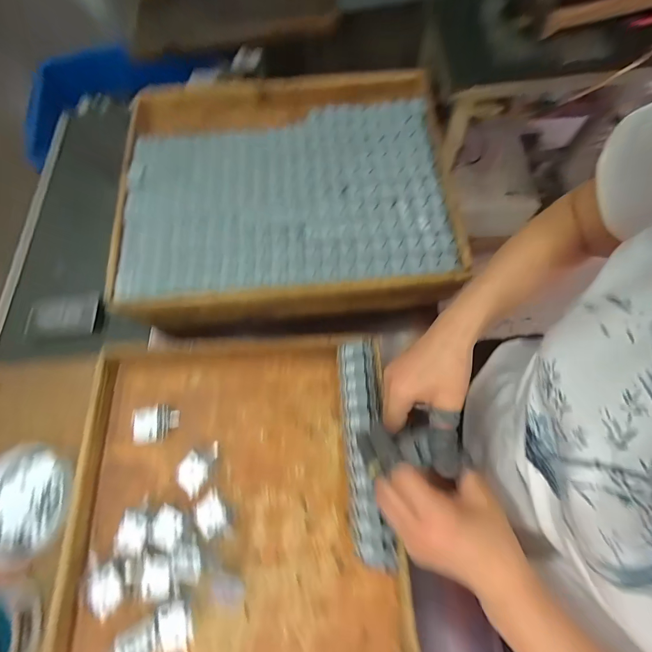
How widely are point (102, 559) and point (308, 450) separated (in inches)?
10.38

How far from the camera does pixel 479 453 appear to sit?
0.380 m

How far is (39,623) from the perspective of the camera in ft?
1.219

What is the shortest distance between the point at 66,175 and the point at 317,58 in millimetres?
663

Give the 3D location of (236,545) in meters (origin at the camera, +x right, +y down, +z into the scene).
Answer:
(-0.110, 0.270, 0.394)

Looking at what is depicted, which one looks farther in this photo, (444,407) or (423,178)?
(423,178)

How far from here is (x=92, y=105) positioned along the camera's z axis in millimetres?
920

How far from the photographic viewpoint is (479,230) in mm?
1176

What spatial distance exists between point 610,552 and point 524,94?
2.668 ft

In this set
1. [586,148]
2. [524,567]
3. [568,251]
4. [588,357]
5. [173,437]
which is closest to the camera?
[588,357]

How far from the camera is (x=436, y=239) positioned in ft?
1.479

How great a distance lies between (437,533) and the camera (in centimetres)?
25.7

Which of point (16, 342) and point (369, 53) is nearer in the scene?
point (16, 342)

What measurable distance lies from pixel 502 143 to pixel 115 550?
1375 mm

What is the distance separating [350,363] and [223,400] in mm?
192

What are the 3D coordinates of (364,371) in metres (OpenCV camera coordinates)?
(0.052, 0.062, 0.438)

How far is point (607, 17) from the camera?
0.596m

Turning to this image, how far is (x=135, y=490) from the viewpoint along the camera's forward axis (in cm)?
40.8

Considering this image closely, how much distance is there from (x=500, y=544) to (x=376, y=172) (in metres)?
0.470

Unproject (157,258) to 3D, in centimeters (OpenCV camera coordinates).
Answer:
(-23.5, -9.3, 44.7)

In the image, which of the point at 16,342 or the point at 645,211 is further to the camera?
the point at 16,342

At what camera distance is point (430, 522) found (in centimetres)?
26.0

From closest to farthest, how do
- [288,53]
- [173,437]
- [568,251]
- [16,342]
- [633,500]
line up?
1. [633,500]
2. [568,251]
3. [173,437]
4. [16,342]
5. [288,53]
